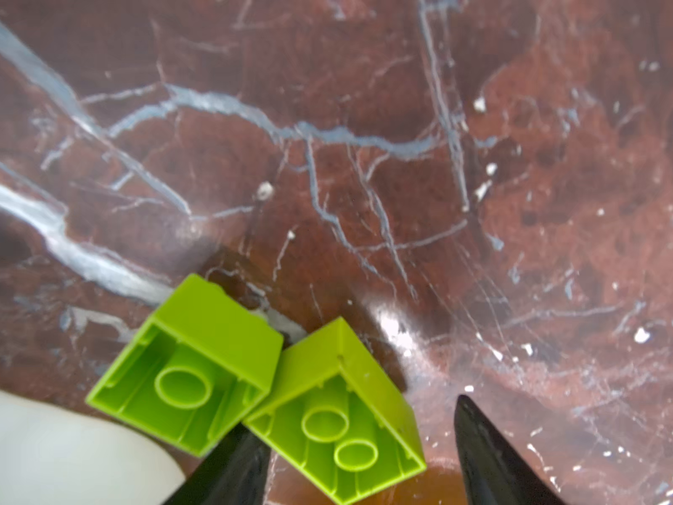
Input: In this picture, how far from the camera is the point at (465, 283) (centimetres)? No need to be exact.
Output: 9
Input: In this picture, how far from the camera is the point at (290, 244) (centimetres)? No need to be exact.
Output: 8
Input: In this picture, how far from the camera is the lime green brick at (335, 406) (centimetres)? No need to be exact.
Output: 8
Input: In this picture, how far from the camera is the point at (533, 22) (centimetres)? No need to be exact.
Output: 6
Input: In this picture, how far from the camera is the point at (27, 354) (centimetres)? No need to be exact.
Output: 10
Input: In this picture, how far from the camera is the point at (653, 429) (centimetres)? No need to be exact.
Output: 11
